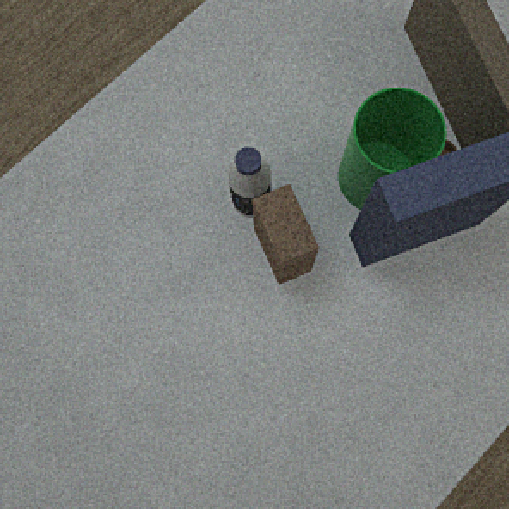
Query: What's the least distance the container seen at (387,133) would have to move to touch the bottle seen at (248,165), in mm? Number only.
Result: 95
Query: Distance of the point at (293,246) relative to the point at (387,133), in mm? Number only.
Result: 243
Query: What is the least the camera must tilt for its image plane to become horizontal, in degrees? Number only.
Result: 13
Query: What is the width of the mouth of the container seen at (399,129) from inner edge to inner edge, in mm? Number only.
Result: 99
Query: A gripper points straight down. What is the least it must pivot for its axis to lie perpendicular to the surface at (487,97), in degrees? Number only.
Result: 90
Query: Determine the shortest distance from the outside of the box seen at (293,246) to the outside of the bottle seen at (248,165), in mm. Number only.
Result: 15
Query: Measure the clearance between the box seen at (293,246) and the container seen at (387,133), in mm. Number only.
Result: 83
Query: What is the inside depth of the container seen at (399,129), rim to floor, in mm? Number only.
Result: 153
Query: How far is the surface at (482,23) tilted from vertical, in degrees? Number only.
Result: 90
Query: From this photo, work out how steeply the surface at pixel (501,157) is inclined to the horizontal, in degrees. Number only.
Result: 0
